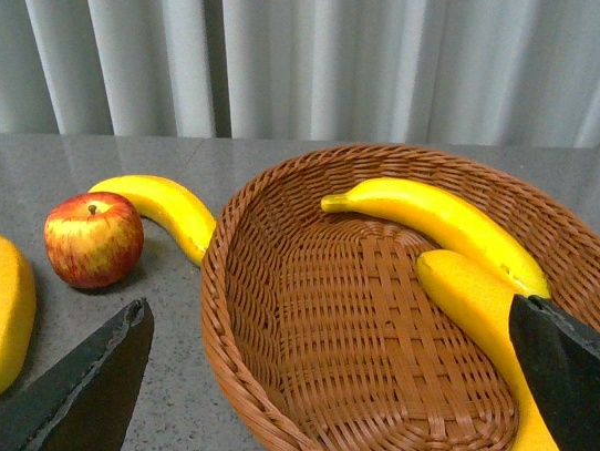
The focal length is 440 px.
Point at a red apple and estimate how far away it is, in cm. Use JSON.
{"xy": [93, 232], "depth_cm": 32.3}
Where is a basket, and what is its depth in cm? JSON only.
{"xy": [333, 356], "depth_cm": 27.5}
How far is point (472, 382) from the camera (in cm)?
25.8
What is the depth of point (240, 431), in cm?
24.3
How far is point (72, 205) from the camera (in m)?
0.34
